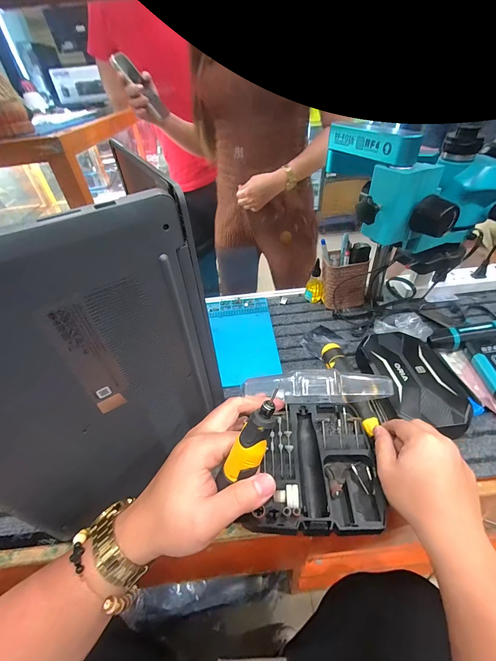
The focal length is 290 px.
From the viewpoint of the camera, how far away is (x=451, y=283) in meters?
0.65

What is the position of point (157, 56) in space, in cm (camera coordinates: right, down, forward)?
(-47.9, -144.6, 154.8)

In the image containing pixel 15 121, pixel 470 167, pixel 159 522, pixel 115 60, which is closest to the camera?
pixel 159 522

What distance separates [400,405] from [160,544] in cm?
34.8

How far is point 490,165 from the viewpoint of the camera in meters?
0.43

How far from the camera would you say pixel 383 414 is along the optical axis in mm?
422

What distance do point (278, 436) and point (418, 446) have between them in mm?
169

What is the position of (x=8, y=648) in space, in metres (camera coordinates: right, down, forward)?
(-0.179, 0.239, 0.221)

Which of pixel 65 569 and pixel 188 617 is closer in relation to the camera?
pixel 65 569

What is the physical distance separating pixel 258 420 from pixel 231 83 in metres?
0.86

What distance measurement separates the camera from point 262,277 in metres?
1.17

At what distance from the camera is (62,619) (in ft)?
0.75

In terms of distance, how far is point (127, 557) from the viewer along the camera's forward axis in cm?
23.8

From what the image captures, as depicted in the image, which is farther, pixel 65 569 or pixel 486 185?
pixel 486 185

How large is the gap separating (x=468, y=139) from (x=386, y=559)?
2.728 feet

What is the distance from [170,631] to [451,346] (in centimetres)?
96.0

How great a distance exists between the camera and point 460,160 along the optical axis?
1.456 ft

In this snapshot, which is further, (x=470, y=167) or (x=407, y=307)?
(x=407, y=307)

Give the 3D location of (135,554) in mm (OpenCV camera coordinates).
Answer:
(-90, 178, 234)

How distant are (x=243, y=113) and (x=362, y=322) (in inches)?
25.39

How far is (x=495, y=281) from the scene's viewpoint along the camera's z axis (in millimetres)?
645

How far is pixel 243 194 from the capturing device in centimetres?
80.4

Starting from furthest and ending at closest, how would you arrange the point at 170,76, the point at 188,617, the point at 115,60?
1. the point at 170,76
2. the point at 188,617
3. the point at 115,60
